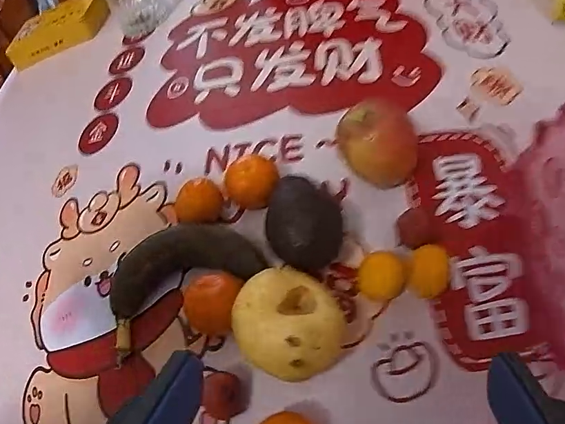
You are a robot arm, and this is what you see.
Operator: If the column index for the yellow pear were accidentally copied from the apple, would it be too large or too small, with columns numbered left to right?
Robot: Too large.
Operator: With the origin at the dark banana and x increasing to the left in the image, is the apple's x coordinate positive or negative?
Robot: Negative.
Operator: Would it be wrong to say the dark banana is in the right half of the picture?
Robot: Yes.
